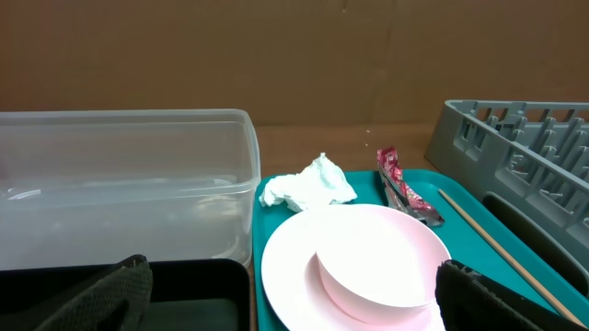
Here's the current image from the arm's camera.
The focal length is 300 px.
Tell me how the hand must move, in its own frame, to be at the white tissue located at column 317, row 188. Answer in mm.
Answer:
29 mm to the right, then 127 mm down, then 271 mm forward
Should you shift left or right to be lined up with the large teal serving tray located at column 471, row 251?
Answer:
right
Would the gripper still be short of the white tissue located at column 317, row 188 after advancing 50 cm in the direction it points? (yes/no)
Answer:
no
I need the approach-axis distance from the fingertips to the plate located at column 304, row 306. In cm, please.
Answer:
about 11 cm
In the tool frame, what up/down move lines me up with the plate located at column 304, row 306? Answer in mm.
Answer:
149 mm down
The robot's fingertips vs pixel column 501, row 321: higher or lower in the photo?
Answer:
higher
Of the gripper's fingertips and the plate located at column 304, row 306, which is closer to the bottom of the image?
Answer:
the plate located at column 304, row 306
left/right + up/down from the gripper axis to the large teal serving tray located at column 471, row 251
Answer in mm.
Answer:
201 mm to the right, then 164 mm down
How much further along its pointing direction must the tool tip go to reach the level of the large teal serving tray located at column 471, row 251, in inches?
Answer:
about 8 in
